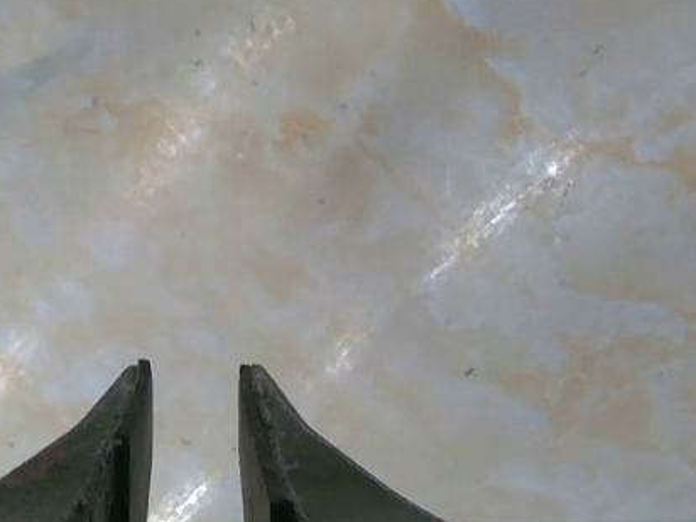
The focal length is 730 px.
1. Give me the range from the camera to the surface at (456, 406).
That's 25.4 centimetres.
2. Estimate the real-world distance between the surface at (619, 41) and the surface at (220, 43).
Roughly 10.9 centimetres in a straight line.
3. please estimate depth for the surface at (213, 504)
That's 27.5 centimetres.
